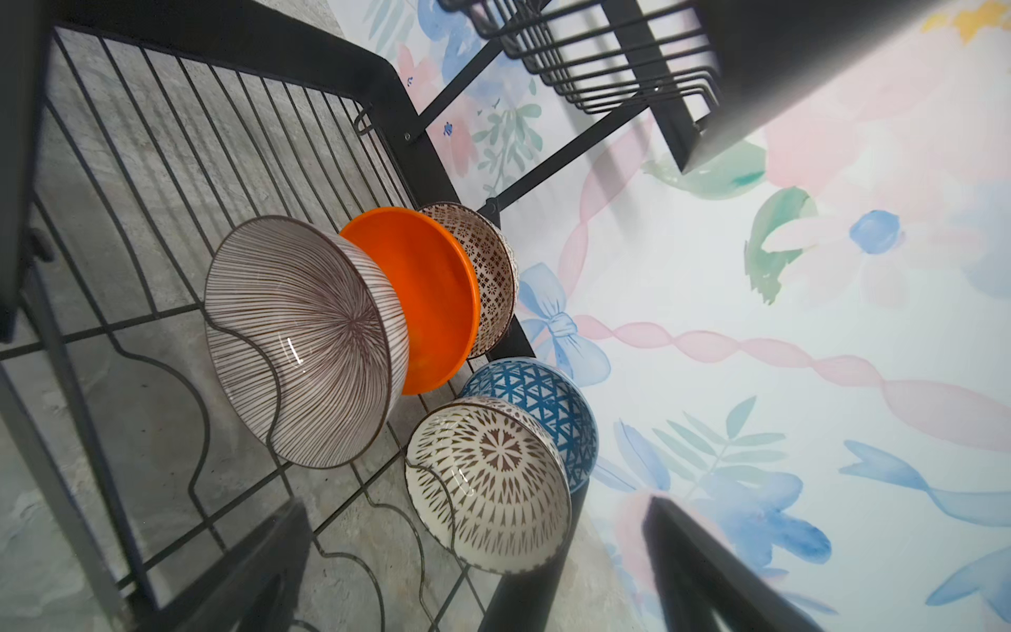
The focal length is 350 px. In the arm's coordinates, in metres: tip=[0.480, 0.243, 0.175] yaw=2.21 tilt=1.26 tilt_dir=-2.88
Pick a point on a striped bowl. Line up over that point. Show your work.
Striped bowl: pixel (300, 299)
Going straight down, the gripper lands at: (238, 551)
Offset right in the image ~ -0.025 m (as if seen from straight overhead; perspective puts the point's pixel right of the landing spot)
Offset up in the image ~ 0.112 m
Image right, in the arm's axes = (cos(yaw), sin(yaw)) = (cos(2.21), sin(2.21)) = (-0.597, 0.803)
Image up, in the arm's axes = (-sin(yaw), cos(yaw)) = (-0.803, -0.597)
Move = offset right * image right + offset up * image up = -0.025 * (-0.597, 0.803) + 0.112 * (-0.803, -0.597) = (-0.075, -0.087) m
Goal = tip + move = (0.480, 0.243) + (-0.075, -0.087) = (0.405, 0.156) m
Length of the move = sqrt((-0.075)**2 + (-0.087)**2) = 0.115 m
Lined up before moving (within 0.02 m)? 0.115 >= 0.02, so no
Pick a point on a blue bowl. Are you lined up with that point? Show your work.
Blue bowl: pixel (517, 378)
Going straight down, the gripper lands at: (238, 551)
Offset right in the image ~ 0.140 m
Offset up in the image ~ 0.115 m
Image right, in the arm's axes = (cos(yaw), sin(yaw)) = (cos(2.21), sin(2.21)) = (-0.597, 0.803)
Image up, in the arm's axes = (-sin(yaw), cos(yaw)) = (-0.803, -0.597)
Move = offset right * image right + offset up * image up = 0.140 * (-0.597, 0.803) + 0.115 * (-0.803, -0.597) = (-0.176, 0.044) m
Goal = tip + move = (0.480, 0.243) + (-0.176, 0.044) = (0.304, 0.287) m
Length of the move = sqrt((-0.176)**2 + 0.044**2) = 0.181 m
Lined up (within 0.02 m)? 0.181 >= 0.02, so no
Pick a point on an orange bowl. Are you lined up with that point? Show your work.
Orange bowl: pixel (416, 251)
Going straight down, the gripper lands at: (238, 551)
Offset right in the image ~ 0.019 m
Offset up in the image ~ 0.153 m
Image right, in the arm's axes = (cos(yaw), sin(yaw)) = (cos(2.21), sin(2.21)) = (-0.597, 0.803)
Image up, in the arm's axes = (-sin(yaw), cos(yaw)) = (-0.803, -0.597)
Move = offset right * image right + offset up * image up = 0.019 * (-0.597, 0.803) + 0.153 * (-0.803, -0.597) = (-0.134, -0.076) m
Goal = tip + move = (0.480, 0.243) + (-0.134, -0.076) = (0.346, 0.167) m
Length of the move = sqrt((-0.134)**2 + (-0.076)**2) = 0.154 m
Lined up (within 0.02 m)? 0.154 >= 0.02, so no
